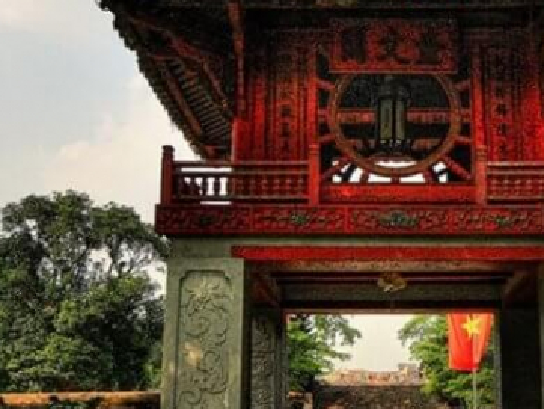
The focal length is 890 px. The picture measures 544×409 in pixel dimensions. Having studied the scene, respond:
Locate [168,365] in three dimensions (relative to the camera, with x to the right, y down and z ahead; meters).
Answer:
(-1.06, 1.68, 9.50)

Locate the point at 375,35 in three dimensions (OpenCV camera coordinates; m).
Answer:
(1.25, -2.03, 10.60)

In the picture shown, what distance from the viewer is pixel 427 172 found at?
34.5ft

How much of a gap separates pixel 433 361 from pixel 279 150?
2864cm

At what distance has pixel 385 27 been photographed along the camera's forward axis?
10.6 metres

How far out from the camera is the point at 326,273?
1144 centimetres

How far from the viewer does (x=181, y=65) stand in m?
11.5

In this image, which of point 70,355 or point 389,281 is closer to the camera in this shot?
point 389,281

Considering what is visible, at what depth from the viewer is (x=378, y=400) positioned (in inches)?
1605

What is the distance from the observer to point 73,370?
31.2 meters

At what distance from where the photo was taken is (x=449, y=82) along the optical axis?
1044cm

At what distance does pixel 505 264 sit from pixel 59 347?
78.8 feet

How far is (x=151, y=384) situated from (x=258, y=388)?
77.4ft

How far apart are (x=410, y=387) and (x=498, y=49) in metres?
33.2

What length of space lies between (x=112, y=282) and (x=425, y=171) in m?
24.5

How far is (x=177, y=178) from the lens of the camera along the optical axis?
9.99m

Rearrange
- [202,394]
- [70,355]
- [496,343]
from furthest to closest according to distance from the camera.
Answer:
[70,355] > [496,343] > [202,394]

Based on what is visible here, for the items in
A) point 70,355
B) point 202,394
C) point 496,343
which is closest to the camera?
point 202,394

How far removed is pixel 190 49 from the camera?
35.2ft

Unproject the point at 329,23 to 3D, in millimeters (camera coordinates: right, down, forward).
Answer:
(699, -2176, 10714)

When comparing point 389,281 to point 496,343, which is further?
point 496,343

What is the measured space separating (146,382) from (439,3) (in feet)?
90.6

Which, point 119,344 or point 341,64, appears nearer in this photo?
point 341,64
